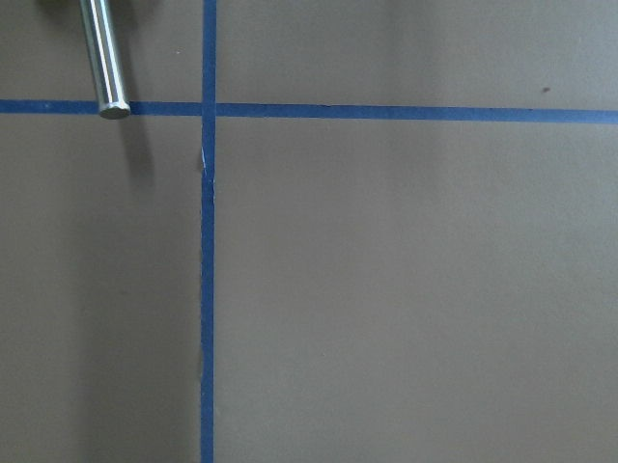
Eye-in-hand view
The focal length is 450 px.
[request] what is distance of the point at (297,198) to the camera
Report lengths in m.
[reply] Somewhere near 0.343 m.
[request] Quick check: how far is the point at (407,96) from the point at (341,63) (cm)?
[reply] Close to 5.8 cm.
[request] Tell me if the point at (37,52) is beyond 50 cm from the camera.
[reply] No
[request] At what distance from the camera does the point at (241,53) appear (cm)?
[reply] The camera is 33.9 cm from the point at (241,53).
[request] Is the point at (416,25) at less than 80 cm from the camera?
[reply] Yes
